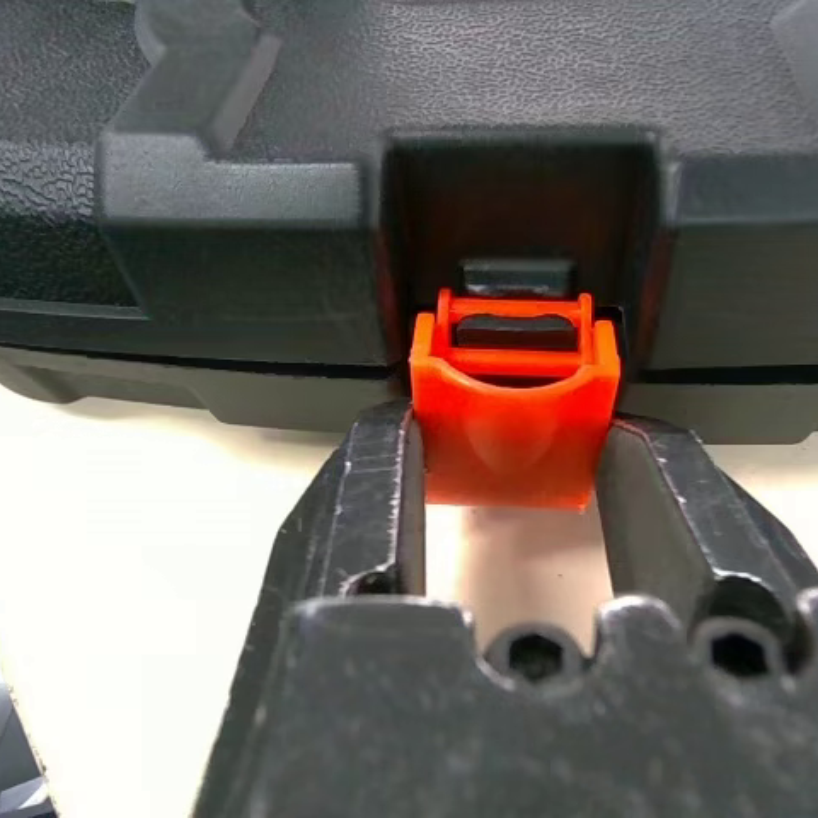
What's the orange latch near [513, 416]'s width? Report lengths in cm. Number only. 2.7
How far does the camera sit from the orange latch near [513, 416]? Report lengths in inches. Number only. 3.5
